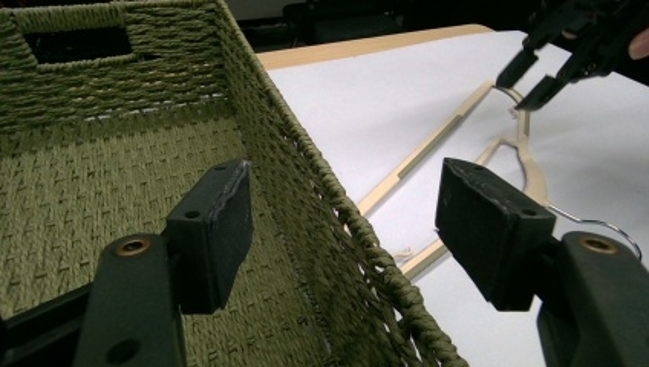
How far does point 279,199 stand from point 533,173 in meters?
0.274

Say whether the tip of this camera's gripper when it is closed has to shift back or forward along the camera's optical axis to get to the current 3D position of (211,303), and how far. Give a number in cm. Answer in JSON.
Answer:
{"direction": "back", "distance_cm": 3.1}

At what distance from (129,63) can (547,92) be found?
0.405 m

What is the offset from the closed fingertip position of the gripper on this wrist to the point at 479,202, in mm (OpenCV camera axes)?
(35, 9, -23)

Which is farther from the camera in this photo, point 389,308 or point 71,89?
point 71,89

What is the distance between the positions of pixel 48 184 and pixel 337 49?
1.499ft

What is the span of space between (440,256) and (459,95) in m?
0.280

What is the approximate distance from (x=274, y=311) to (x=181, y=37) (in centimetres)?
28.1

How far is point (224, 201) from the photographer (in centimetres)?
8.1

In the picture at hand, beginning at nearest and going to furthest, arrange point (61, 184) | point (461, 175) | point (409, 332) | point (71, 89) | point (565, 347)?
point (565, 347), point (461, 175), point (409, 332), point (61, 184), point (71, 89)

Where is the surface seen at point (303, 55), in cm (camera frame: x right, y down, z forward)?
(-3.5, -21.3, 55.2)

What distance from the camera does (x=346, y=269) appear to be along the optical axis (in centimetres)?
15.5

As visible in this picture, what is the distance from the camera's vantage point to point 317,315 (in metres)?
0.221

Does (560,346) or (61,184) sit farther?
(61,184)

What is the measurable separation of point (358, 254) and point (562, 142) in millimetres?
383

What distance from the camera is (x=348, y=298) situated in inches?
6.30

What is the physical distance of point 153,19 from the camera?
1.027ft

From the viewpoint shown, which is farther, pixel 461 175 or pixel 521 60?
pixel 521 60

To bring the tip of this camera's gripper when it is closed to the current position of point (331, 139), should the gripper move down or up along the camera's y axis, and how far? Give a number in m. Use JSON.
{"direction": "up", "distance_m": 0.044}

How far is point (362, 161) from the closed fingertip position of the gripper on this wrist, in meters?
0.241

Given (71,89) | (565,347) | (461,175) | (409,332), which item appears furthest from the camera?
(71,89)

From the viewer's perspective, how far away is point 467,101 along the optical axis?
17.32 inches

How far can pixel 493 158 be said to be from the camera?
14.43 inches

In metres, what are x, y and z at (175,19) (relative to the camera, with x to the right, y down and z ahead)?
(-0.145, -0.160, 0.320)

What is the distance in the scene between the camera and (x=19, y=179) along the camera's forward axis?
288 millimetres

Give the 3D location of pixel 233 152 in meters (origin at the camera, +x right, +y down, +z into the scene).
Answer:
(-0.092, -0.032, 0.334)

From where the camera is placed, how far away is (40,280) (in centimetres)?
22.7
